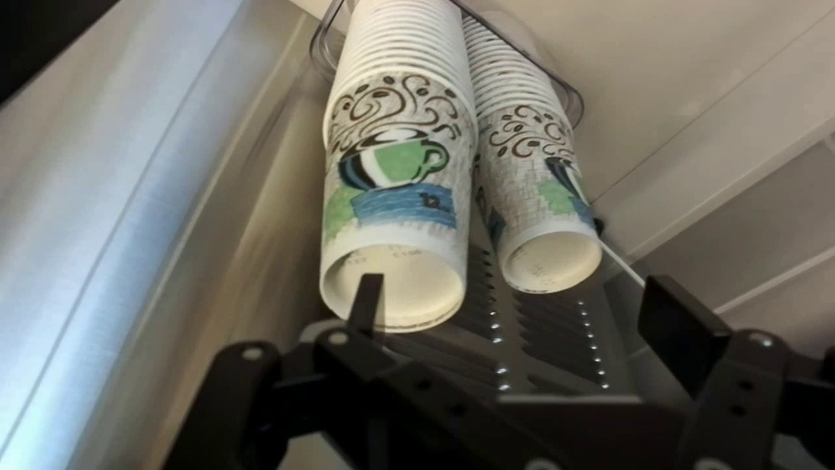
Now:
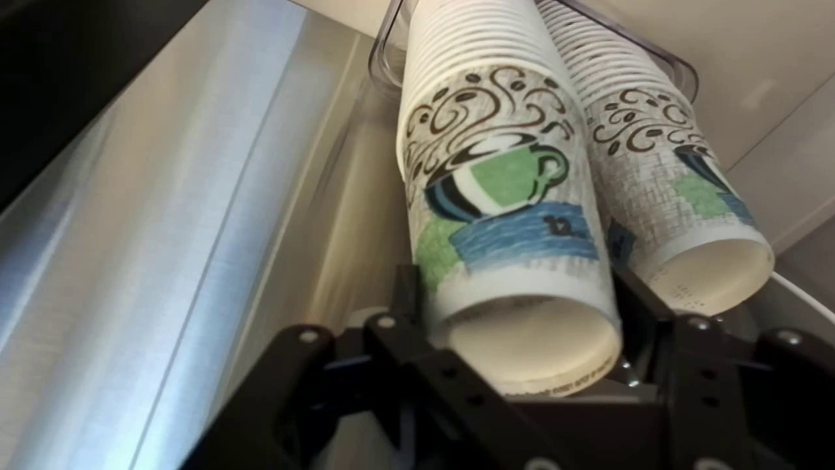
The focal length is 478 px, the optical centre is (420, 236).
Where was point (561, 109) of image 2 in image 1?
[454, 115]
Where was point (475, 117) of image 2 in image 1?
[385, 112]
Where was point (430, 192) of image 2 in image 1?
[342, 166]
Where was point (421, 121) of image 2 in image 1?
[344, 108]
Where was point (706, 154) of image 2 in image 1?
[569, 166]
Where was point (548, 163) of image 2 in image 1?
[432, 155]
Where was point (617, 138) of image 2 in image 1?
[506, 144]
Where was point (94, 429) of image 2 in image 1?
[19, 336]
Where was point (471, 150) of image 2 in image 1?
[377, 137]
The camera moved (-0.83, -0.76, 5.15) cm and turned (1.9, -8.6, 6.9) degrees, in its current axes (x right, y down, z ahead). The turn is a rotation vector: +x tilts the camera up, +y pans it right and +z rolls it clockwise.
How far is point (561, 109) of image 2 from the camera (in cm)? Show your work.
In image 1: (454, 115)
Lens distortion: small
With the camera's turn undone = (454, 115) rotated by (-1.9, 8.6, -6.9) degrees = (513, 122)
Disparity in x = 513 − 561 = -48 px
Pixels from centre = 513 − 420 = 93 px
Depth = (focal length × move right − pixels from centre × move ahead) ÷ disparity = (478 × (-0.83) − 93 × 5.15) ÷ (-48) = (-396.74 − 478.95) ÷ (-48) = -875.69 ÷ (-48) = 18.2 cm
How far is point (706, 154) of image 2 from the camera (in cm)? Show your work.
In image 1: (569, 166)
Lens distortion: small
With the camera's turn undone = (569, 166) rotated by (-1.9, 8.6, -6.9) degrees = (642, 156)
Disparity in x = 642 − 706 = -64 px
Pixels from centre = 642 − 420 = 222 px
Depth = (focal length × move right − pixels from centre × move ahead) ÷ disparity = (478 × (-0.83) − 222 × 5.15) ÷ (-64) = (-396.74 − 1143.3) ÷ (-64) = -1540.04 ÷ (-64) = 24.1 cm
